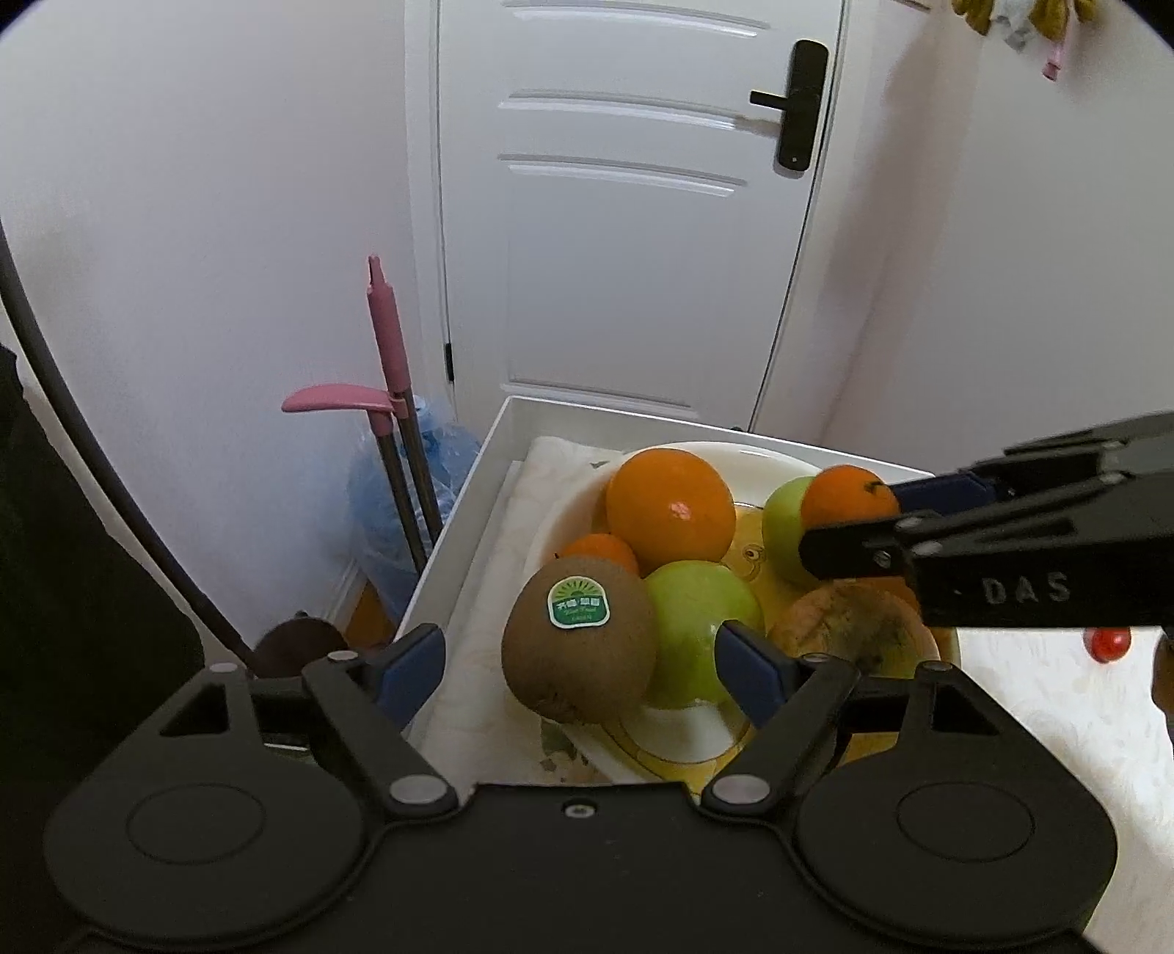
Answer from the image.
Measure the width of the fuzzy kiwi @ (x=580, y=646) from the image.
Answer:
4.9 centimeters
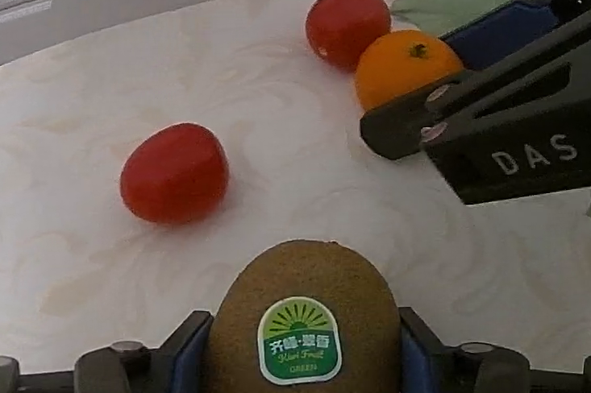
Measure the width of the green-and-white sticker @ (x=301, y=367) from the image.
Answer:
1.8 centimeters
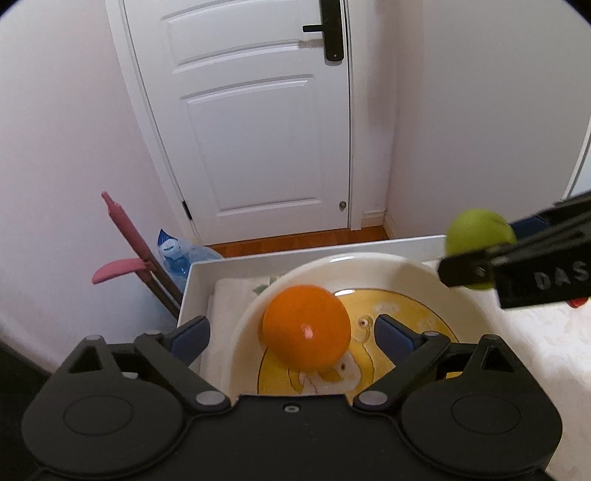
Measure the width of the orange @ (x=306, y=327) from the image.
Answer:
6.1 centimeters
